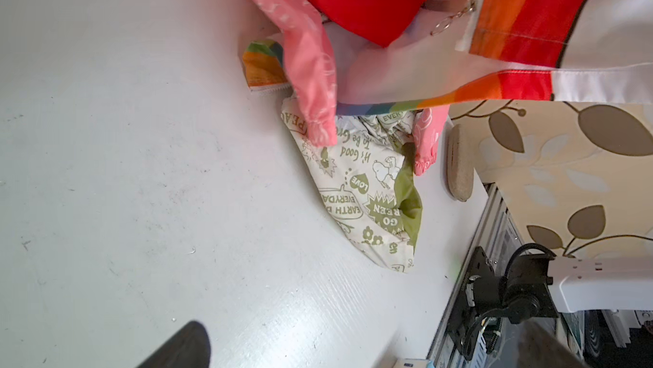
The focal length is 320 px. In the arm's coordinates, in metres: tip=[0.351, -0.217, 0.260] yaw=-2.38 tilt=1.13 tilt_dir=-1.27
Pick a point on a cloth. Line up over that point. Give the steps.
Cloth: at (360, 171)
Going straight down, the gripper lands at: (143, 340)
Offset right in the picture ≈ 0.207 m
Offset up in the picture ≈ 0.192 m
Picture right, in the arm's axes = (cos(yaw), sin(yaw)) = (cos(-2.38), sin(-2.38)) = (-0.724, -0.690)
Picture up, in the arm's axes = (-sin(yaw), cos(yaw)) = (0.690, -0.724)
Move = offset right · picture right + offset up · picture up = 0.207 · (-0.724, -0.690) + 0.192 · (0.690, -0.724) = (-0.017, -0.282) m
Target = tip + move = (0.351, -0.217) + (-0.017, -0.282) = (0.334, -0.499) m
Length of the move = √((-0.017)² + (-0.282)²) = 0.283 m
Already lined up (within 0.02 m)? 0.283 ≥ 0.02, so no
